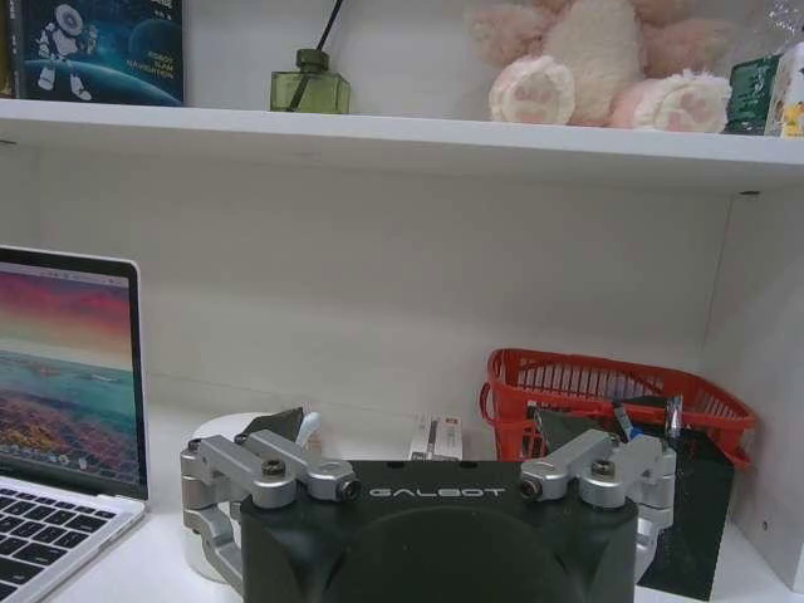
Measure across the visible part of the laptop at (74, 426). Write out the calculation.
Actual size ≈ 22.8 cm
Opposite edges: (74, 256), (74, 573)
Size in pixels = 573 − 256 = 317 px
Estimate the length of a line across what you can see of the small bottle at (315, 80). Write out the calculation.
Actual size ≈ 9.8 cm
Opposite edges: (271, 79), (348, 82)
Size in pixels = √((348 − 271)² + (82 − 79)²) = 77 px
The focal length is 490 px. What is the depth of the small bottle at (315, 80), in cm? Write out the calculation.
Distance from the camera = focal length × actual size ÷ size in pixels = 490 × 9.8 ÷ 77 = 62.4 cm
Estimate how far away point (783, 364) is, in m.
0.44
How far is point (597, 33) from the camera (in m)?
0.47
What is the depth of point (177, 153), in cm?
64.6
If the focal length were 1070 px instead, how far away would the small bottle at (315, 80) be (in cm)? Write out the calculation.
Distance from the camera = focal length × actual size ÷ size in pixels = 1070 × 9.8 ÷ 77 = 136.2 cm
